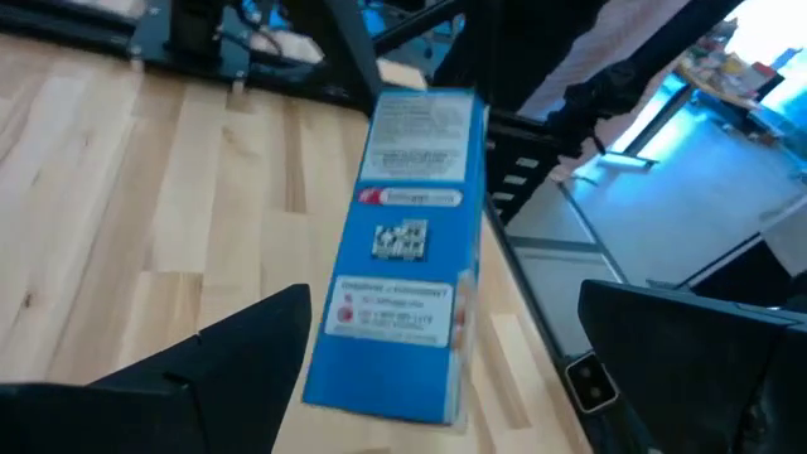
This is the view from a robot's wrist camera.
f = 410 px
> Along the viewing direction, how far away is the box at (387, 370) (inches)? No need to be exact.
That's 4 in.
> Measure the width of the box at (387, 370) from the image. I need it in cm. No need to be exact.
Probably around 4 cm.
